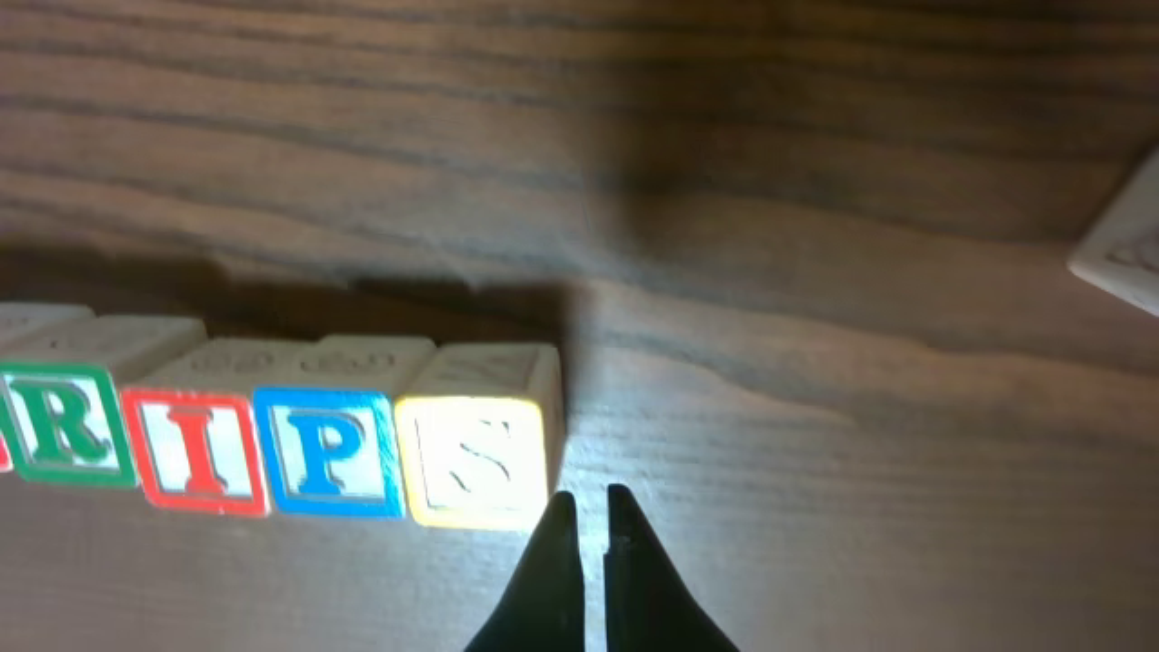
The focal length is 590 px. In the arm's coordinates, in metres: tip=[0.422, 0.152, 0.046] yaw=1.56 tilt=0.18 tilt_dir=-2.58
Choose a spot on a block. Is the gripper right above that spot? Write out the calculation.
Block: pixel (480, 406)
Going straight down, the gripper lands at: (595, 405)
Error right in the image: about -0.021 m
Error up in the image: about 0.012 m
Image right, in the arm's axes = (cos(yaw), sin(yaw)) = (cos(1.56), sin(1.56)) = (0.011, 1.000)
Image up, in the arm's axes = (-sin(yaw), cos(yaw)) = (-1.000, 0.011)
Move = error right * image right + error up * image up = -0.021 * (0.011, 1.000) + 0.012 * (-1.000, 0.011) = (-0.012, -0.021) m
New position = tip + move = (0.422, 0.152) + (-0.012, -0.021) = (0.410, 0.131) m
Distance to move = sqrt((-0.012)^2 + (-0.021)^2) = 0.024 m
Lined up (within 0.02 m)? 0.024 >= 0.02, so no
